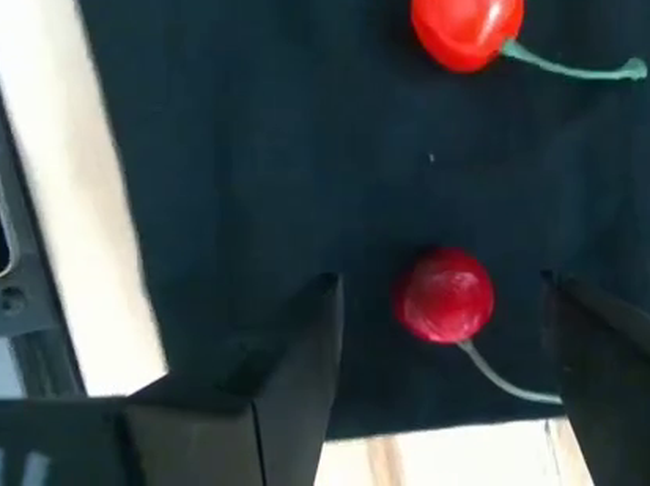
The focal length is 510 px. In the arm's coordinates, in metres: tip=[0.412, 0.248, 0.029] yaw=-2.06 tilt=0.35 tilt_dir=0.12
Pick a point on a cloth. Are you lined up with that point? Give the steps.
Cloth: at (200, 156)
Where the gripper would land: (450, 288)
Error right in the picture ≈ -0.067 m
Error up in the picture ≈ 0.029 m
Picture right, in the arm's axes = (cos(yaw), sin(yaw)) = (cos(-2.06), sin(-2.06)) = (-0.470, -0.883)
Picture up, in the arm's axes = (-sin(yaw), cos(yaw)) = (0.883, -0.470)
Move = error right × picture right + error up × picture up = -0.067 × (-0.470, -0.883) + 0.029 × (0.883, -0.470) = (0.057, 0.046) m
New position = tip + move = (0.412, 0.248) + (0.057, 0.046) = (0.469, 0.294) m
Length of the move = √(0.057² + 0.046²) = 0.073 m
Lined up (within 0.02 m)? 0.073 ≥ 0.02, so no
